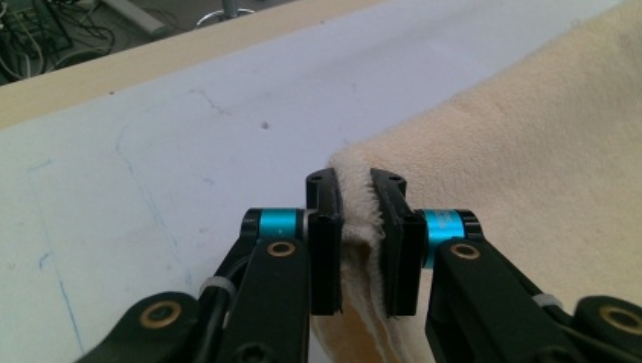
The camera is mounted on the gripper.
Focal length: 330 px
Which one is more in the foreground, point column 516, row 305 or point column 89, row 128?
Point column 516, row 305.
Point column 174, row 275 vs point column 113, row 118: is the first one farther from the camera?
No.
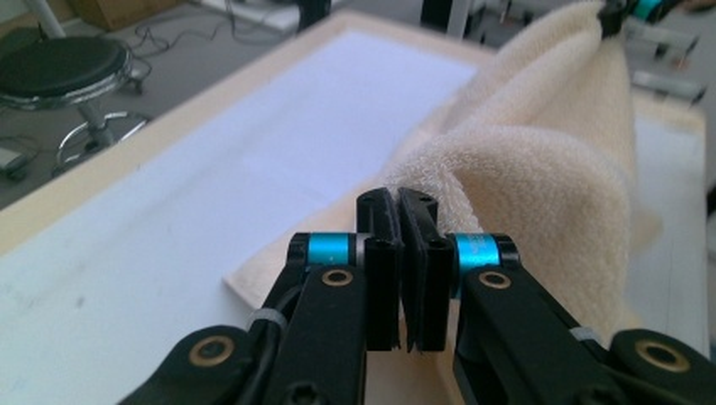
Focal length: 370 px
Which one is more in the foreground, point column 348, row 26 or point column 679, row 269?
Point column 679, row 269.
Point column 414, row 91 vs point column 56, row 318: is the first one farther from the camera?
Yes.
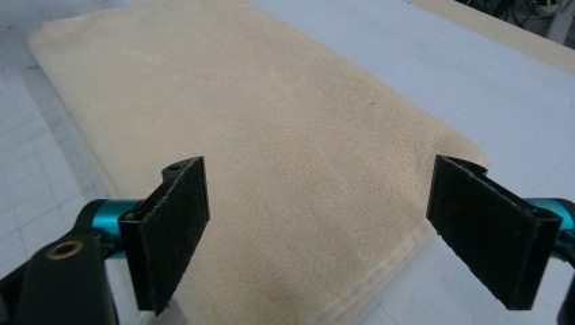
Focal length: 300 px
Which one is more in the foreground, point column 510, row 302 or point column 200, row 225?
Point column 510, row 302.
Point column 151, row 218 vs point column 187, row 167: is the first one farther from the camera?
No.
